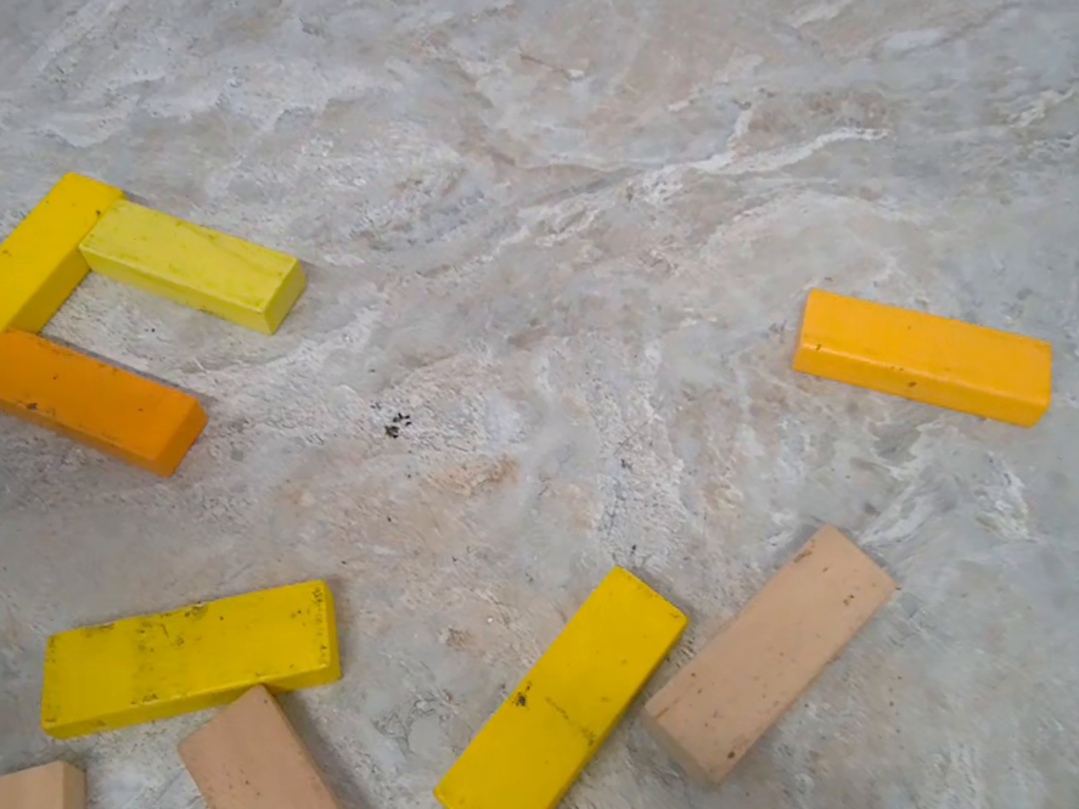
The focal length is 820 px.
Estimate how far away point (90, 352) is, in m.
0.34
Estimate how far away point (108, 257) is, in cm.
34.6
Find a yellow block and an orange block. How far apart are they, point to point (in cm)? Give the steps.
Yellow block: pixel (534, 747), depth ≈ 24.6 cm
Orange block: pixel (39, 382), depth ≈ 31.4 cm
Gap in the image plane ≈ 22.0 cm
Depth gap = 31.4 - 24.6 = 6.8 cm
Straight-line distance = √(gap in the image plane² + depth gap²) = √(22.0² + 6.8²) = 23.0 cm
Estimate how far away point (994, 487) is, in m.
0.30
